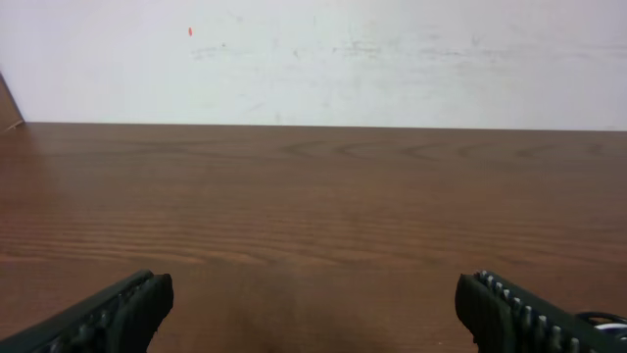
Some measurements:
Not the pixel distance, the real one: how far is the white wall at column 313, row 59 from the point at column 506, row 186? ~37 cm
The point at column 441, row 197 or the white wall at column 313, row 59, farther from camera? the white wall at column 313, row 59
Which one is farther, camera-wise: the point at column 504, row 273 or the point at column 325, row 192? the point at column 325, row 192
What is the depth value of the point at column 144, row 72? ~57 cm
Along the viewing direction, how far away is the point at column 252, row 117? ~62 cm
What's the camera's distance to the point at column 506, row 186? ~45 cm
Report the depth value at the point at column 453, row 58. ~56 cm
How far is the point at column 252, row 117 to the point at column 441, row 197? ~38 cm
